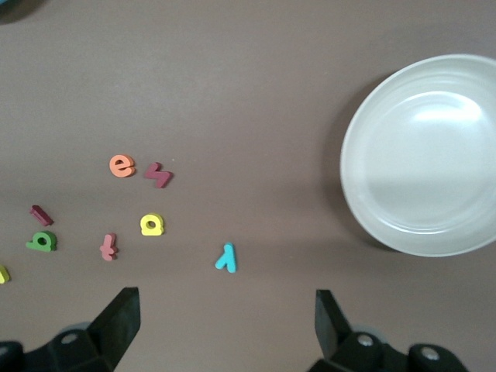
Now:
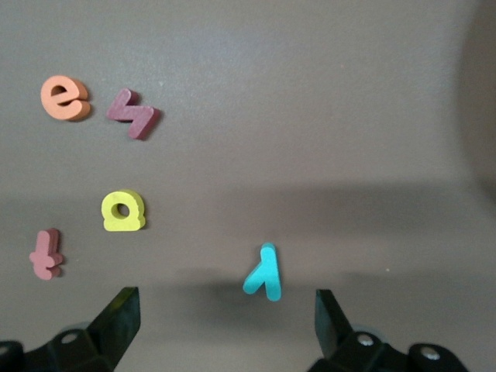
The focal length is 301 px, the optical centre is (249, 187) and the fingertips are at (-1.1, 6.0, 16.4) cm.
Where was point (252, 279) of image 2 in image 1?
[219, 261]
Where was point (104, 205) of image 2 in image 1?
[141, 222]
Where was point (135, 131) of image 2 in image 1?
[159, 184]
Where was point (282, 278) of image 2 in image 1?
[236, 261]
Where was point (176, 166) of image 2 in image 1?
[181, 201]
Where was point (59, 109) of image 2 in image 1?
[119, 172]
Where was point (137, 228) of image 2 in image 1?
[159, 234]
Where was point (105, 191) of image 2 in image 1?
[142, 213]
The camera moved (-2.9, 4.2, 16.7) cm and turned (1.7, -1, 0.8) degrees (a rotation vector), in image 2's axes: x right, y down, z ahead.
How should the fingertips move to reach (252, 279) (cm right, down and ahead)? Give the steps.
Match in image 1: (219, 261)
Lens distortion: small
With the camera's turn undone = (219, 261) rotated by (-1.7, 1, -0.8) degrees = (225, 271)
Parallax in x = 225 - 252 = -27 px
Pixels from centre = 225 - 249 = -24 px
Depth = (focal length * move right - pixels from centre * move ahead) / parallax = (301 * (-2.9) - (-24) * 16.7) / (-27) = (-872.9 - (-400.8)) / (-27) = -472.1 / (-27) = 17.5 cm
Right of the camera = (x - centre x) * depth / focal length = (252 - 249) * 17.5 / 301 = 0.2 cm
Down from the camera = (y - centre y) * depth / focal length = (279 - 187) * 17.5 / 301 = 5.3 cm
From the fingertips = (right, down, depth) - fingertips = (0.2, 5.3, 17.5) - (-1.1, 6.0, 16.4) = (1.3, -0.7, 1.1) cm
Between the fingers? maybe
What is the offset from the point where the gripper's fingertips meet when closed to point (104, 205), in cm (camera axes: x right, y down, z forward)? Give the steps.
Match in image 1: (141, 222)
Lens distortion: small
With the camera's turn undone = (141, 222) rotated by (-1.7, 1, -0.8) degrees = (147, 232)
Parallax in x = 147 - 104 = 43 px
Pixels from centre = 147 - 249 = -102 px
Depth = (focal length * move right - pixels from centre * move ahead) / parallax = (301 * (-2.9) - (-102) * 16.7) / 43 = (-872.9 - (-1703.4)) / 43 = 830.5 / 43 = 19.3 cm
Right of the camera ≈ -9.4 cm
Down from the camera ≈ 1.2 cm
From the fingertips = (right, down, depth) - fingertips = (-9.4, 1.2, 19.3) - (-1.1, 6.0, 16.4) = (-8.3, -4.8, 2.9) cm
Between the fingers? no
